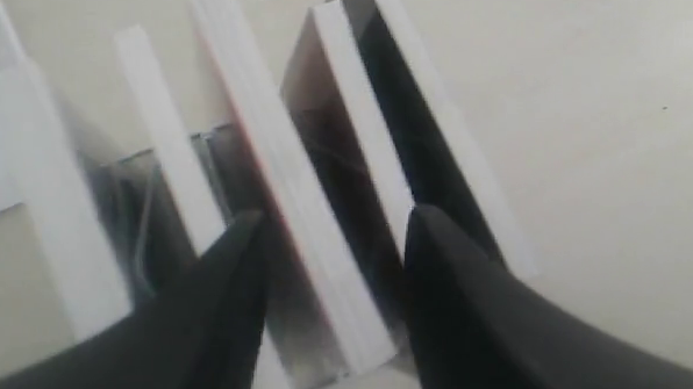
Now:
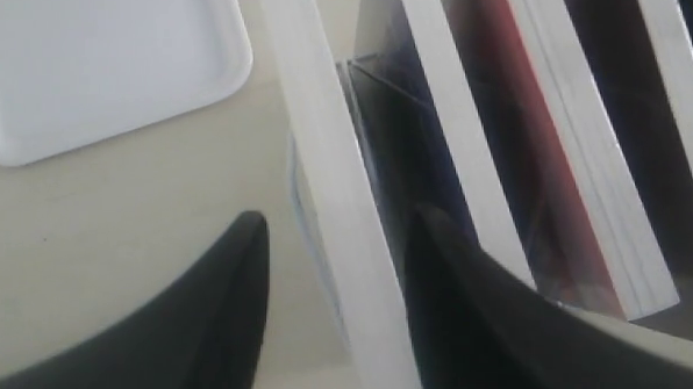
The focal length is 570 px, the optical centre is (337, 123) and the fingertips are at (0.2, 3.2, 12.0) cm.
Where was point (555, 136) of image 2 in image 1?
[288, 230]
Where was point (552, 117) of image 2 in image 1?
[283, 213]
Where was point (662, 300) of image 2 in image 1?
[383, 355]
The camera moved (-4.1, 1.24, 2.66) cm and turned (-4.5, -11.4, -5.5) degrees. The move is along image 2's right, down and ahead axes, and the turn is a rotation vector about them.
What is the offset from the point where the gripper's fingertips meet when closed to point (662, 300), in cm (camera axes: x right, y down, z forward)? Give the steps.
In image 1: (383, 355)
Lens distortion: small
Corrected for the turn = (383, 355) rotated by (4.5, 11.4, 5.5) degrees = (477, 320)
Disparity in x = 477 − 662 = -185 px
Pixels from centre = 477 − 337 = 140 px
Depth = (focal length × move right − pixels from centre × move ahead) / disparity = (570 × (-4.1) − 140 × 2.66) / (-185) = (-2337 − 372.4) / (-185) = -2709.4 / (-185) = 14.6 cm
Right of the camera = (x − centre x) × depth / focal length = (662 − 337) × 14.6 / 570 = 8.3 cm
Down from the camera = (y − centre y) × depth / focal length = (300 − 123) × 14.6 / 570 = 4.5 cm
From the fingertips = (right, down, depth) − fingertips = (8.3, 4.5, 14.6) − (0.2, 3.2, 12.0) = (8.1, 1.3, 2.6) cm
Is that point where the fingertips would close? no
